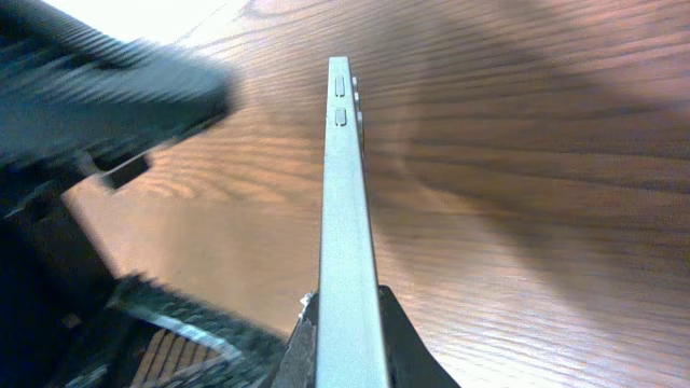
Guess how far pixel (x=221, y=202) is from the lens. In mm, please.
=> ~365 mm
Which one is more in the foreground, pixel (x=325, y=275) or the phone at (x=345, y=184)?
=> Pixel (x=325, y=275)
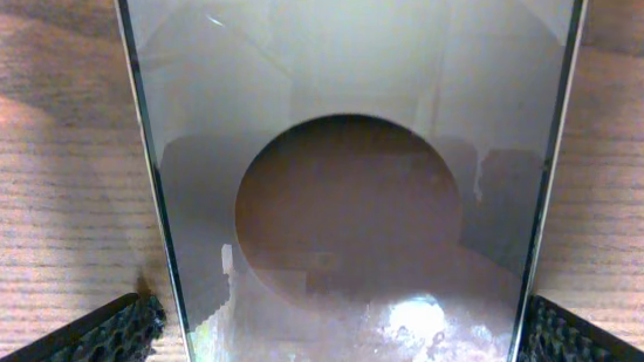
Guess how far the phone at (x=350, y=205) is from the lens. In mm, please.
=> ~76 mm
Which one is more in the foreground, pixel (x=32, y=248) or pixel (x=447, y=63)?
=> Pixel (x=447, y=63)
